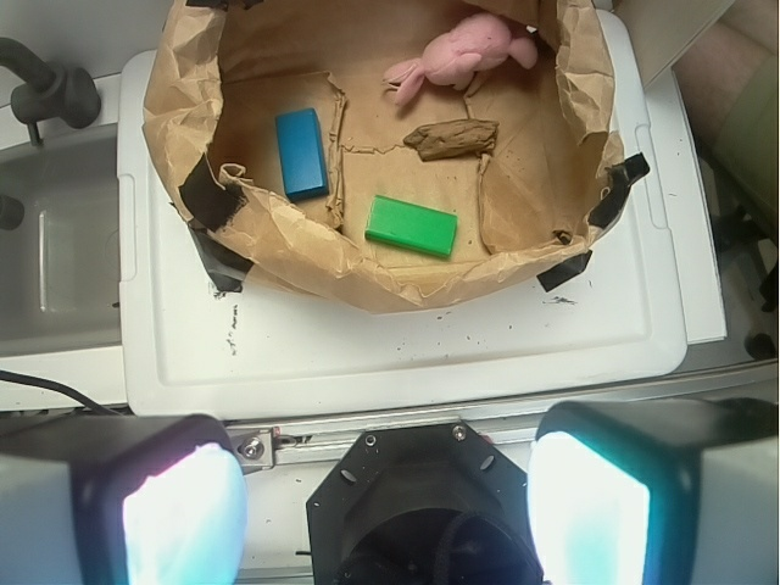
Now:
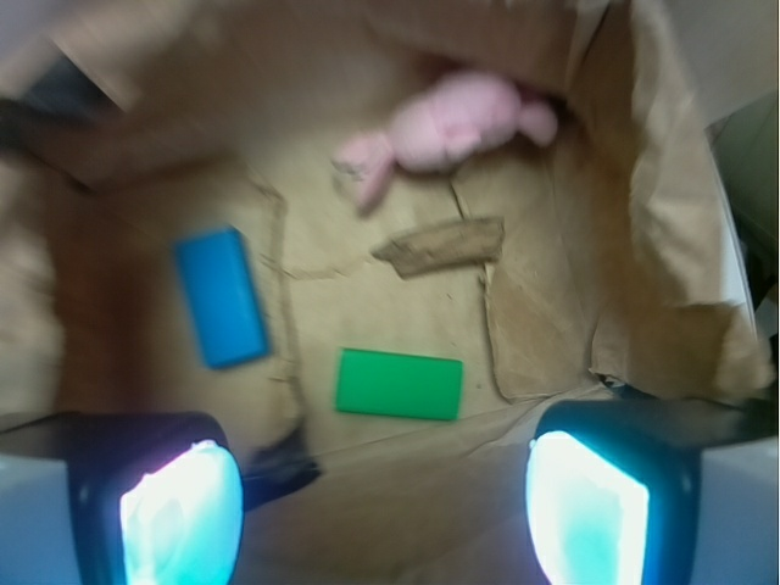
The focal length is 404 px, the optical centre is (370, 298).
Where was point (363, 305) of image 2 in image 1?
[393, 174]
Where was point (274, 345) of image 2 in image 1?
[331, 188]
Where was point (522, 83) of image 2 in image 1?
[510, 21]
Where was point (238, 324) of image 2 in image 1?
[307, 168]
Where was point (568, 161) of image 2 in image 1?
[551, 88]
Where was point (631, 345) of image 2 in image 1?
[582, 212]
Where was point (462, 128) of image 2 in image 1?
[469, 50]
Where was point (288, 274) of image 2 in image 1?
[344, 148]
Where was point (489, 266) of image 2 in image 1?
[484, 155]
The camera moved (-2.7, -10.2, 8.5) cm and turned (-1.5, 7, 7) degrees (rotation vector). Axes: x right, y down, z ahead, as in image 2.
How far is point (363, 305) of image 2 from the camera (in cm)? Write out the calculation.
Match in image 1: (393, 174)
Lens distortion: small
Without the rotation = (393, 174) rotated by (1.5, -7, -7) degrees = (328, 163)
Disparity in y = 163 − 305 = -142 px
Pixels from centre = 163 − 298 = -135 px
Depth = (focal length × move down − pixels from centre × move ahead) ÷ disparity = (404 × (-10.2) − (-135) × 8.5) ÷ (-142) = (-4120.8 − (-1147.5)) ÷ (-142) = -2973.3 ÷ (-142) = 20.9 cm
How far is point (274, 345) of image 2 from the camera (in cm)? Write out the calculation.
Match in image 1: (331, 188)
Lens distortion: small
Without the rotation = (331, 188) rotated by (1.5, -7, -7) degrees = (266, 183)
Disparity in y = 183 − 345 = -162 px
Pixels from centre = 183 − 298 = -115 px
Depth = (focal length × move down − pixels from centre × move ahead) ÷ disparity = (404 × (-10.2) − (-115) × 8.5) ÷ (-162) = (-4120.8 − (-977.5)) ÷ (-162) = -3143.3 ÷ (-162) = 19.4 cm
